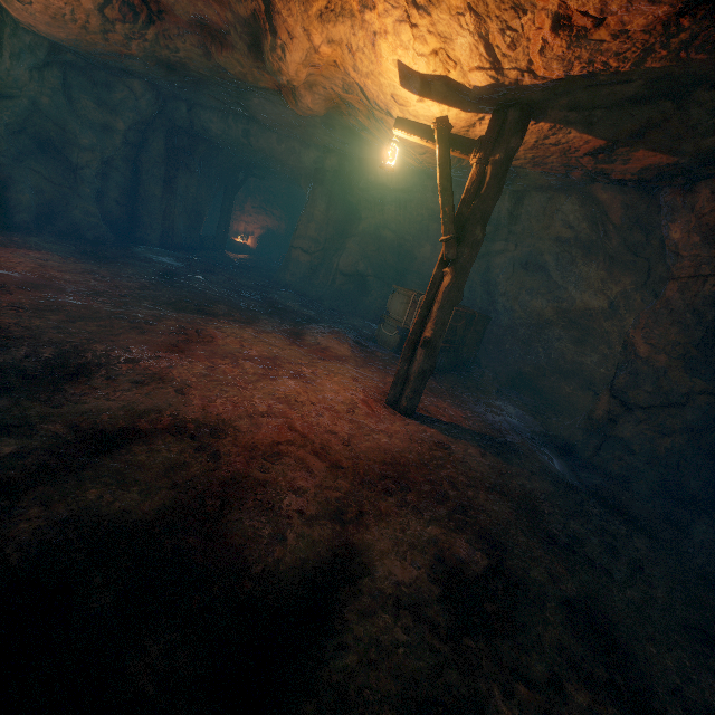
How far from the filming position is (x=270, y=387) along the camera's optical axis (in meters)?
5.37

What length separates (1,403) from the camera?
3324 mm

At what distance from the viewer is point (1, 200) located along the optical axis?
966cm

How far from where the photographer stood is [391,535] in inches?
129

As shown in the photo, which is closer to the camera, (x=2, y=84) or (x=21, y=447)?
(x=21, y=447)

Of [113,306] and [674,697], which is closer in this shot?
[674,697]

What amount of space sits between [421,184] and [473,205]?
7252 millimetres

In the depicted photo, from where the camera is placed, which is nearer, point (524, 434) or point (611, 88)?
point (611, 88)

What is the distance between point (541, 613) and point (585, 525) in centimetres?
215

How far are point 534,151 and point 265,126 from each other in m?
9.83

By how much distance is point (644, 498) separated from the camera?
220 inches

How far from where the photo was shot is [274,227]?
894 inches

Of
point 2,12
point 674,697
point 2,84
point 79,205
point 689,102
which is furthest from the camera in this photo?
point 79,205

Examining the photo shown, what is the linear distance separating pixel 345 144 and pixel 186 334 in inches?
327

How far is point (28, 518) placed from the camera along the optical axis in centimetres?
233

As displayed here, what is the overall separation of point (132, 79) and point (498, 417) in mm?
13859

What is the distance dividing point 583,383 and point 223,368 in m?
8.60

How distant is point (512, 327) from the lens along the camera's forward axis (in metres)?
11.5

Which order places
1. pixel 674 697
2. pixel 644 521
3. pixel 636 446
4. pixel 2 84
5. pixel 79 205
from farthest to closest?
pixel 79 205 > pixel 2 84 > pixel 636 446 > pixel 644 521 > pixel 674 697

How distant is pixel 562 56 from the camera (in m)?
3.66

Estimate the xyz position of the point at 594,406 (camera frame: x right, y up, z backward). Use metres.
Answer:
(4.55, -0.93, -6.85)

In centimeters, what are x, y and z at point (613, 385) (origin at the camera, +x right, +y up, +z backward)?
(471, -52, -657)

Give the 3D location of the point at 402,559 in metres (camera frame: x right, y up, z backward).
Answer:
(0.38, -1.69, -3.00)
